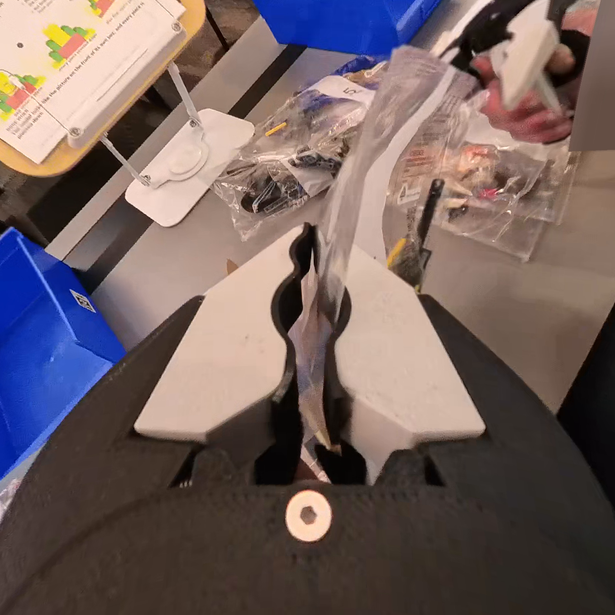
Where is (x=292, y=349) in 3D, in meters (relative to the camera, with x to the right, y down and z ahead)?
(-0.003, 0.009, 0.082)

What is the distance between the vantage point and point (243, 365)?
0.255 ft

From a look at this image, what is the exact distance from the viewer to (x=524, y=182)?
0.387 metres

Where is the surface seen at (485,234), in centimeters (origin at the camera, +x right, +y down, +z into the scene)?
(19.3, -8.1, 38.5)

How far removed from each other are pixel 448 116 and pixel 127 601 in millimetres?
173

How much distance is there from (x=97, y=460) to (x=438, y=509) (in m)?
0.053

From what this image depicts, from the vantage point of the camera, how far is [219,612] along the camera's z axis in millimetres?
46

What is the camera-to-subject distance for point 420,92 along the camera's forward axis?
4.38 inches

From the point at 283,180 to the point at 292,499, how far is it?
45.2 centimetres

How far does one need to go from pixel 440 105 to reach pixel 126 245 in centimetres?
56.6

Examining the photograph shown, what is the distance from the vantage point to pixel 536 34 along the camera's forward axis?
19.6 centimetres

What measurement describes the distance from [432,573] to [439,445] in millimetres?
20

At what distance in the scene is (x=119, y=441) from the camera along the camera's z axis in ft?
0.216

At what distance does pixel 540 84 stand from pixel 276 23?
1.863 feet

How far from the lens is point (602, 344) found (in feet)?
1.185

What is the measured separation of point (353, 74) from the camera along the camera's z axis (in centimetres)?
48.9

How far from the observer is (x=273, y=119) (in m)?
0.514

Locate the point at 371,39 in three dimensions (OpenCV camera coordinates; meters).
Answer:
(0.099, -0.412, 0.509)
